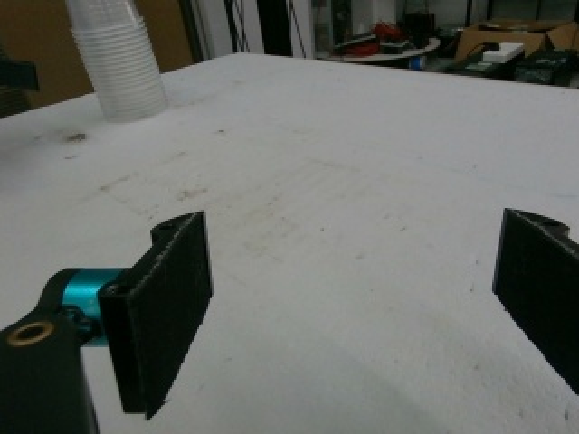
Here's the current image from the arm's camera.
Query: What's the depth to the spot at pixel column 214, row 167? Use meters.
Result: approximately 0.307 m
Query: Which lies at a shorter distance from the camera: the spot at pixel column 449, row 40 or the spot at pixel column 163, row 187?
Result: the spot at pixel column 163, row 187
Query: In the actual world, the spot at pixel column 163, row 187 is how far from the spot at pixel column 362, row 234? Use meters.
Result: approximately 0.155 m
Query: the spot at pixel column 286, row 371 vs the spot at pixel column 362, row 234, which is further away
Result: the spot at pixel column 362, row 234
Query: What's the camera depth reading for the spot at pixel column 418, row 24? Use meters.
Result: approximately 2.481 m
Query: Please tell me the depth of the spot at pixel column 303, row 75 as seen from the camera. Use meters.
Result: approximately 0.506 m
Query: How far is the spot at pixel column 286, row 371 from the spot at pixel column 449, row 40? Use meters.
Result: approximately 2.493 m
